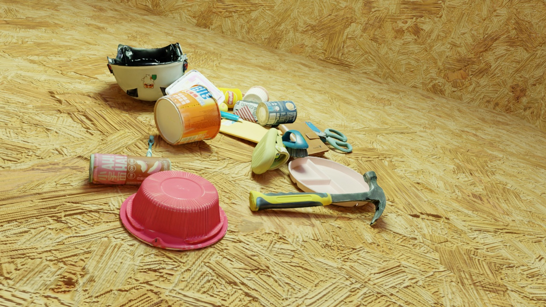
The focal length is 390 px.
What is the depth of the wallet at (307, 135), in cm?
117.2
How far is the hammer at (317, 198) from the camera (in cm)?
85.3
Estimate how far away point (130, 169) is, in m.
0.734
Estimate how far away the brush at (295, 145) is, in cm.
106.3
